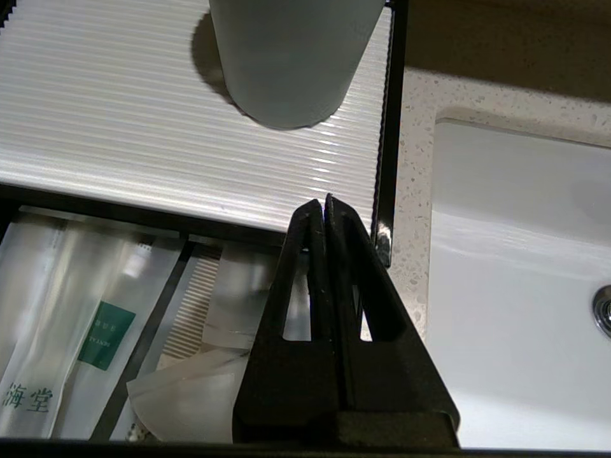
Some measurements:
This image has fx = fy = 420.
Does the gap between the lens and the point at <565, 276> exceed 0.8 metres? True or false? false
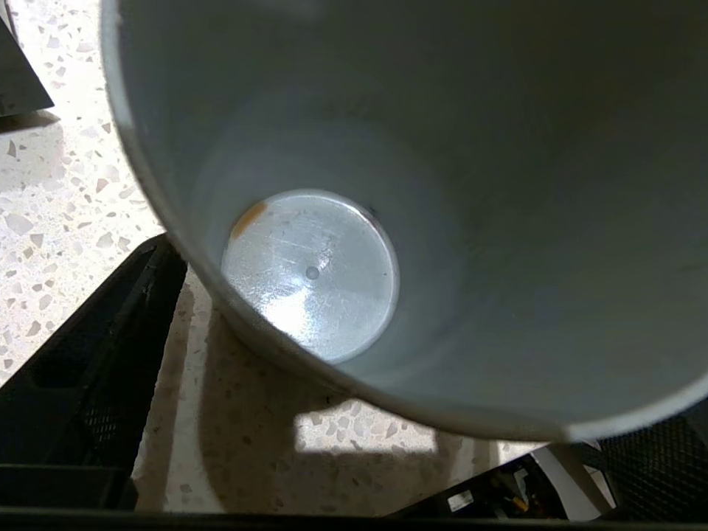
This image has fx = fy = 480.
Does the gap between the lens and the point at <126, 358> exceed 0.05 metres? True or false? true
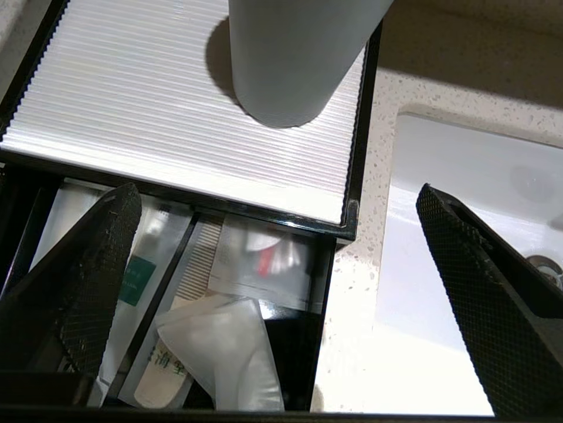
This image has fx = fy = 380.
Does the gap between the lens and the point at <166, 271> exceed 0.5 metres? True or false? false
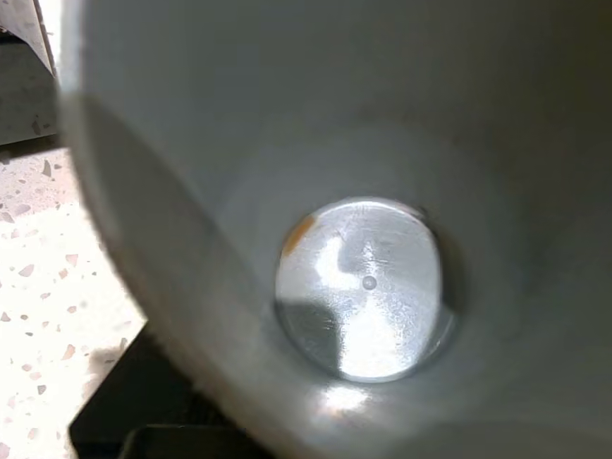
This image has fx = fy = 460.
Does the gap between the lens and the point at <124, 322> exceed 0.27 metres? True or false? false
